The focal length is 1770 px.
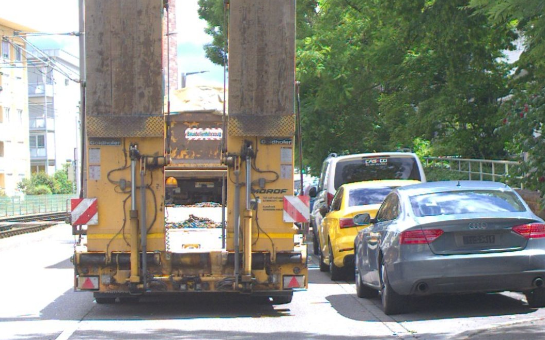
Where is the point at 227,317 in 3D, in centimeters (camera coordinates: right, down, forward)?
(-48, 157, 1901)

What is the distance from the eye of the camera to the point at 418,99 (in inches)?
1573

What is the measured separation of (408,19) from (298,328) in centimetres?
2245

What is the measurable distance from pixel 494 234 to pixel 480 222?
0.19 m

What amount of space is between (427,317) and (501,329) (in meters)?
2.80

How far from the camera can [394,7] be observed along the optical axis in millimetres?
37432

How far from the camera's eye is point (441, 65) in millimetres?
39319

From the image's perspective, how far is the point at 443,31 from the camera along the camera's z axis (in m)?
36.9

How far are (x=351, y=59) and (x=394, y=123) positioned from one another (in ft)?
11.6

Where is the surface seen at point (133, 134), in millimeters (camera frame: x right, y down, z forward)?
(-1460, -367, 18487)

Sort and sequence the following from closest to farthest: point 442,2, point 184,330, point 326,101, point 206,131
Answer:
point 184,330 → point 206,131 → point 442,2 → point 326,101

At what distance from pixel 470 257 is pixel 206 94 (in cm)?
1245

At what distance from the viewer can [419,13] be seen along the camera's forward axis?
123ft

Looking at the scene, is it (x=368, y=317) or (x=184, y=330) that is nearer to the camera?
(x=184, y=330)

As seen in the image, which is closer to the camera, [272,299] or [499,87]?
[272,299]

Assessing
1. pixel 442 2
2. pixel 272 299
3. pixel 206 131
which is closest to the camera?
pixel 272 299

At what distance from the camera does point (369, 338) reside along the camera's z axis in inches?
650

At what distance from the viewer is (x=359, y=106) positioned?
42.8 metres

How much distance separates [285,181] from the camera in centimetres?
1863

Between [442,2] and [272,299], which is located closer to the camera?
[272,299]

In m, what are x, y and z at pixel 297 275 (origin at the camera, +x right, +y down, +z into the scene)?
(0.27, 1.11, 18.77)

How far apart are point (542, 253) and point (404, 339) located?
251 centimetres

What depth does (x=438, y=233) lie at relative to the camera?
1831 centimetres
